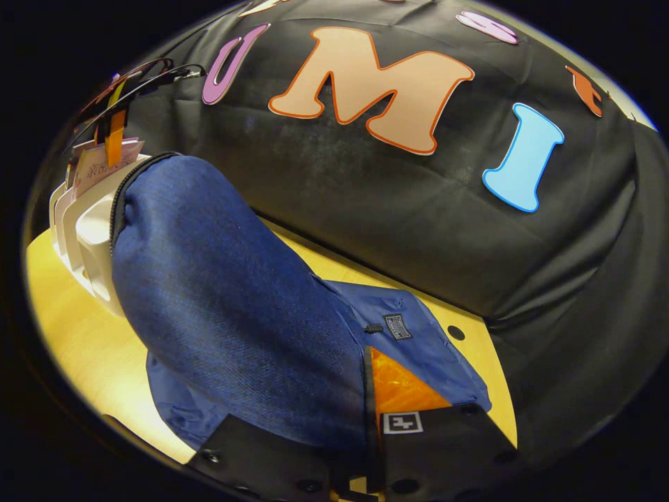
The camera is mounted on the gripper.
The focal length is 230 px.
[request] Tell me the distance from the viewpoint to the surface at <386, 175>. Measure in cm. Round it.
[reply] 45
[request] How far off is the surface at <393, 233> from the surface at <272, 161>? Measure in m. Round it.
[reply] 0.36
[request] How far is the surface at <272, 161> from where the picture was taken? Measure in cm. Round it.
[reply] 50
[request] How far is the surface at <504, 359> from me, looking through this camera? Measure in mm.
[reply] 536
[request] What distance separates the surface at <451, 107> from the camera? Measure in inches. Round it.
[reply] 13
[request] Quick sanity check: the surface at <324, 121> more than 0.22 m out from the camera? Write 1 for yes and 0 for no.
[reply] 1
